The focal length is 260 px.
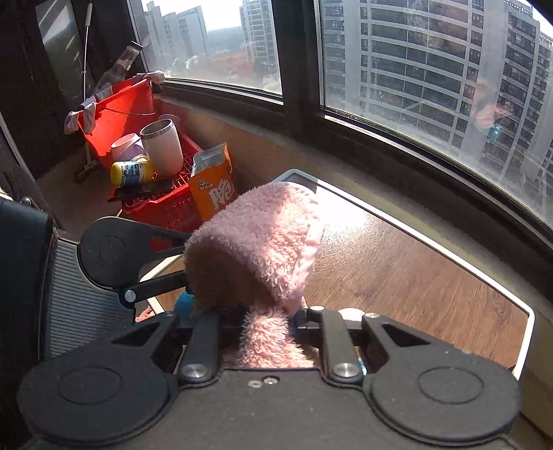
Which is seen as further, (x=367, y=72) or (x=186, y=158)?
(x=186, y=158)

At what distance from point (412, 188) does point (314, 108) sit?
0.224m

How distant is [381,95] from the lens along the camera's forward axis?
33.8 centimetres

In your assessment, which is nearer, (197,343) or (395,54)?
(197,343)

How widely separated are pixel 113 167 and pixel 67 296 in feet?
1.705

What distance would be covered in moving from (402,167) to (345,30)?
240 millimetres

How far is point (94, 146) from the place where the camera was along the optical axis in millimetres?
711

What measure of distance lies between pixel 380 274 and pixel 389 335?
0.594 ft

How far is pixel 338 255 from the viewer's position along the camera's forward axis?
0.883 feet

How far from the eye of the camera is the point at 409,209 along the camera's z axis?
31.9 cm

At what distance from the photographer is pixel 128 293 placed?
15.1 centimetres

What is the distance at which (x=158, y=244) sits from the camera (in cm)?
16.7

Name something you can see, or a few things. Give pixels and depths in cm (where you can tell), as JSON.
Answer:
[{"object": "orange snack bag", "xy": [212, 189], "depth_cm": 48.7}, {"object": "red bucket", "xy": [120, 114], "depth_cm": 69.9}, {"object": "pink towel", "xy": [255, 235]}, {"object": "red basket", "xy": [162, 204], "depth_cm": 51.7}]

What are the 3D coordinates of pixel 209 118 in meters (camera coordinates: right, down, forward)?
(-0.173, -0.315, 0.594)

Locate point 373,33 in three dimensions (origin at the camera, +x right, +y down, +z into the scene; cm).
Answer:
(14.5, -30.8, 26.9)

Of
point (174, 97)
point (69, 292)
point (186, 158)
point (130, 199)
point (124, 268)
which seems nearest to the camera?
point (69, 292)

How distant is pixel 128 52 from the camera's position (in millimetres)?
777

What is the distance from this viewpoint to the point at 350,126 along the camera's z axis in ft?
1.205
